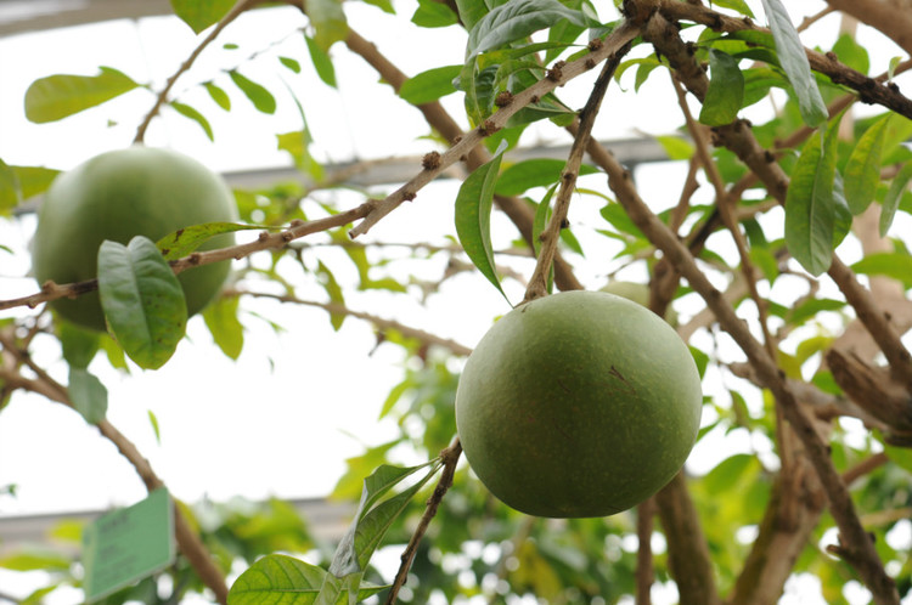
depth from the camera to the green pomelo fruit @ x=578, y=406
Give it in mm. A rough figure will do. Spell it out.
seven hundred forty-seven millimetres
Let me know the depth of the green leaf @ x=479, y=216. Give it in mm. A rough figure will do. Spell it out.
eight hundred fifteen millimetres
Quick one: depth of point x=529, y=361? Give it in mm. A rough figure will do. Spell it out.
seven hundred fifty-eight millimetres
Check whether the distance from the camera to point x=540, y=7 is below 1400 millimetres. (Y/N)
Y
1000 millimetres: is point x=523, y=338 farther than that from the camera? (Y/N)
N
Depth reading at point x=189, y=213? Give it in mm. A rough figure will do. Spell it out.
one thousand seventy-five millimetres
